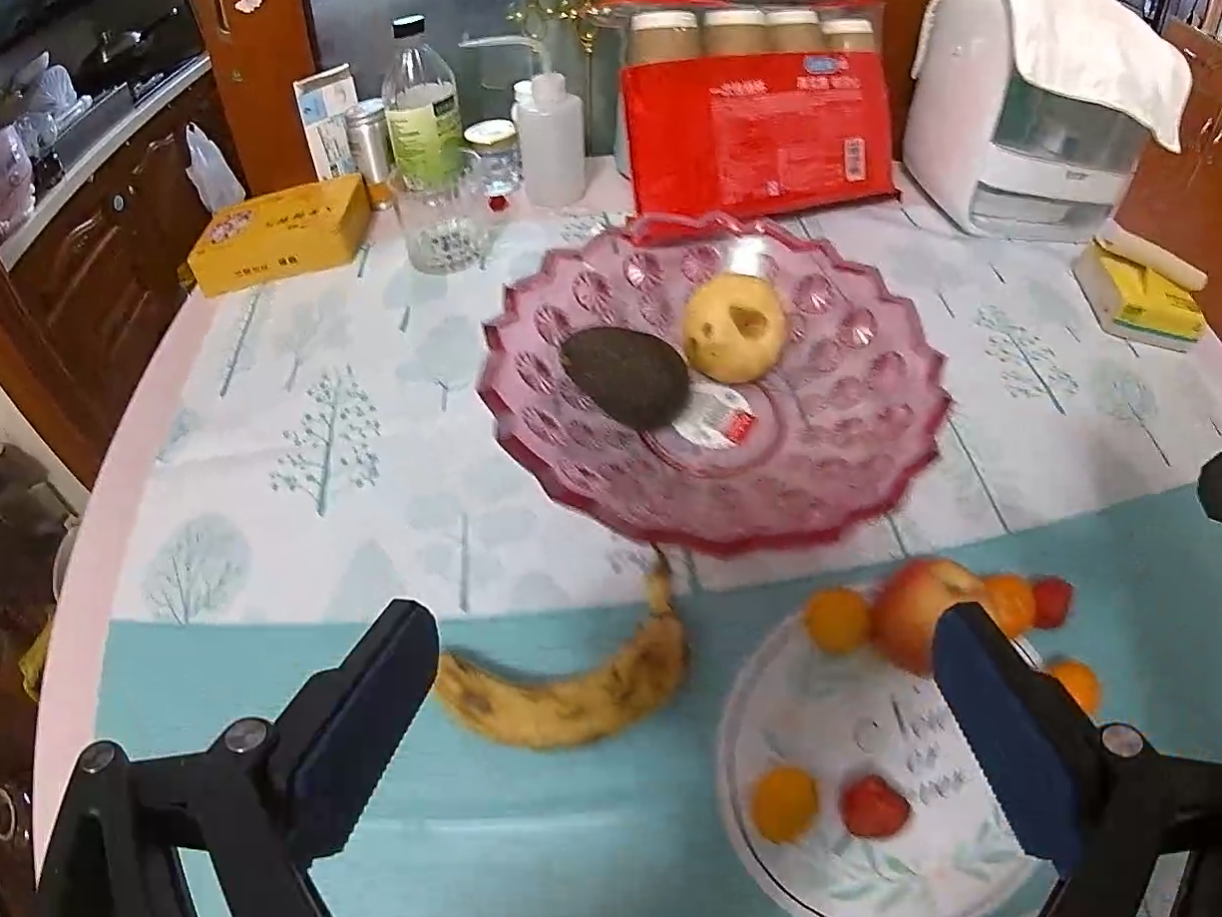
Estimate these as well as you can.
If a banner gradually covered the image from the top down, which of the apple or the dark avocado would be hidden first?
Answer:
The dark avocado.
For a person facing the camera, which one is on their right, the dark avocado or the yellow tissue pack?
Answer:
The dark avocado.
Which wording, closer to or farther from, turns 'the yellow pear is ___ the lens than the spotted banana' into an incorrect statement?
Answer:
Closer to.
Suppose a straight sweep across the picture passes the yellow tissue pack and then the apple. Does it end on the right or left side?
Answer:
Left.
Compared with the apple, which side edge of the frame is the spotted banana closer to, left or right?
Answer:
Left.
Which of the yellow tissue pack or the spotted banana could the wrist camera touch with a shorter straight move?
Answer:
The spotted banana.
